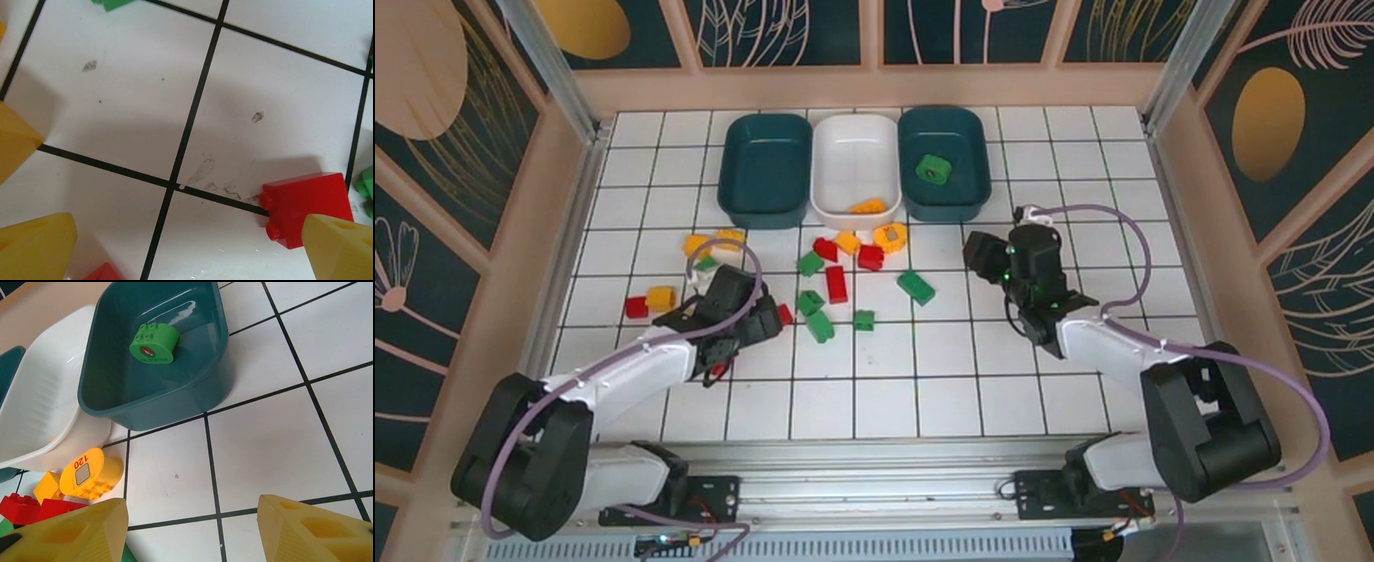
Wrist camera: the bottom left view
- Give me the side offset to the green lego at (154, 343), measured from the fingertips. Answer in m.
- Left by 0.040 m.
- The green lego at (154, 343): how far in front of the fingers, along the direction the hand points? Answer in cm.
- 21.3 cm.
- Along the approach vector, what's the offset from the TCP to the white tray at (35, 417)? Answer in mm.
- 253 mm.
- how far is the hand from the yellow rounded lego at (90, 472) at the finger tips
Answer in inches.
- 6.9 in.
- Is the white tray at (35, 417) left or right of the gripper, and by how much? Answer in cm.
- Left by 23.7 cm.
